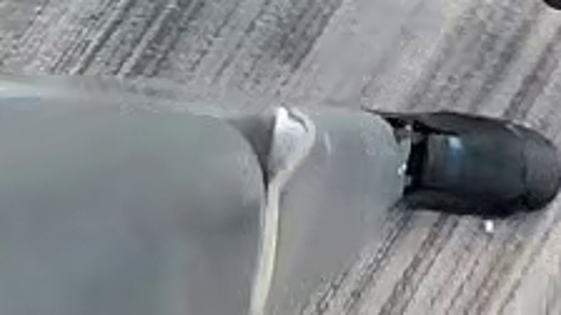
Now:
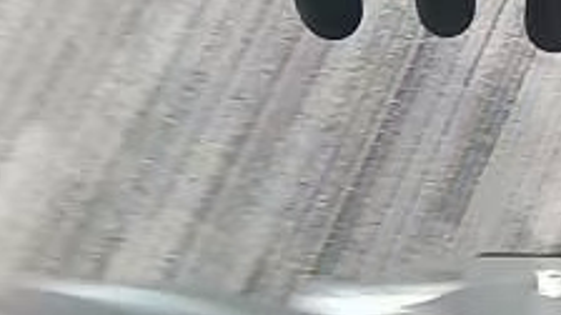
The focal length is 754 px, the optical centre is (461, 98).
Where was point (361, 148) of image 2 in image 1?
out of view
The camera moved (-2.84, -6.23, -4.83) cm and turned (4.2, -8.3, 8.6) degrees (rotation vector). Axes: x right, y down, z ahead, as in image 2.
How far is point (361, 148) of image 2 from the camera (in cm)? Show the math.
In image 1: out of view, so can't triangulate
Depth by eye ≈ 52.3 cm
